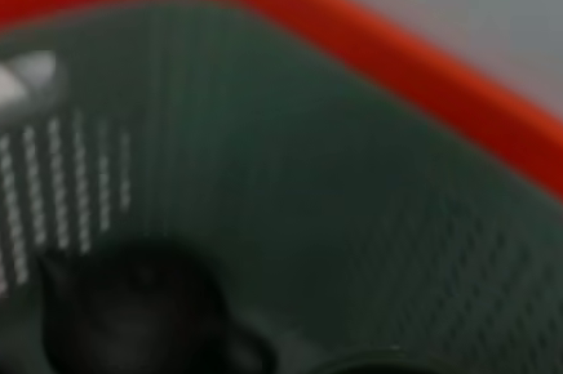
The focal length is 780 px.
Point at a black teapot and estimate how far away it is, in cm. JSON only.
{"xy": [140, 328], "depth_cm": 32.6}
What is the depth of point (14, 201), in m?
0.32
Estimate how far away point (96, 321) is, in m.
0.33
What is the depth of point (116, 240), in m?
0.36
